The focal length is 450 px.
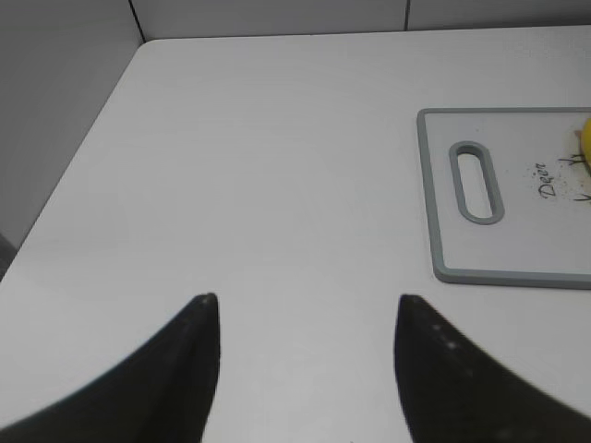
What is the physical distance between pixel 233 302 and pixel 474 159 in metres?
0.284

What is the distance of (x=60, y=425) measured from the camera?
6.4 cm

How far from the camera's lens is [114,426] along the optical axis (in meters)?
0.064

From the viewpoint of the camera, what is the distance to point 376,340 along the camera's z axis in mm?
354

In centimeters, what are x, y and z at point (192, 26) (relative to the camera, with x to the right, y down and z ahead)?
(-15.7, -27.1, 68.0)

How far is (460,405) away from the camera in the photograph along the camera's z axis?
7.6 centimetres

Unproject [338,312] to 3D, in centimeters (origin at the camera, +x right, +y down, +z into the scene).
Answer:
(3.3, 8.6, 37.2)

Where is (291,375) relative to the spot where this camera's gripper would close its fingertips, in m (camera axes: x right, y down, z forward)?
(-0.007, 0.093, 0.221)

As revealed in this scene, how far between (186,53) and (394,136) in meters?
0.345

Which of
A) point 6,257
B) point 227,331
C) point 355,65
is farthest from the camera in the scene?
point 355,65

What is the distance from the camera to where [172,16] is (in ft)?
2.203

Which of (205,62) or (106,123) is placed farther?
(205,62)

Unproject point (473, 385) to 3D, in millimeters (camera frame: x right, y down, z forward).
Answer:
(29, 30, 76)

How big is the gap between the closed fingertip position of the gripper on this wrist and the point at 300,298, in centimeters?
26.7

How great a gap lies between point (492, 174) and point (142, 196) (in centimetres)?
35.7

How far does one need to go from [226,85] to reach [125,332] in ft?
1.154

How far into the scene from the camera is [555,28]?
62.4 cm

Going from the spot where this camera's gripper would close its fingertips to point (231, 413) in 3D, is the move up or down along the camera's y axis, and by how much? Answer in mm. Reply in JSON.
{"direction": "down", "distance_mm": 115}

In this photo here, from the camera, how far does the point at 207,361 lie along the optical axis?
106 millimetres

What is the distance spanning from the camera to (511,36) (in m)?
0.620

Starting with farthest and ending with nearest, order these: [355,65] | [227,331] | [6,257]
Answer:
[355,65]
[6,257]
[227,331]

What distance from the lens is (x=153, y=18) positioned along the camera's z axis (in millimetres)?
677

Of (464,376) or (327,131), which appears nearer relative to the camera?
(464,376)

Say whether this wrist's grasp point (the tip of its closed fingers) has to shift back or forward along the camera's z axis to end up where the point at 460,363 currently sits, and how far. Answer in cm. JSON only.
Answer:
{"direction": "back", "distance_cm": 3.6}

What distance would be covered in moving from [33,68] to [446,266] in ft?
1.460

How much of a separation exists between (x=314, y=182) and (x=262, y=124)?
0.118 metres

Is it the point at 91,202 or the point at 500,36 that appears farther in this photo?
the point at 500,36
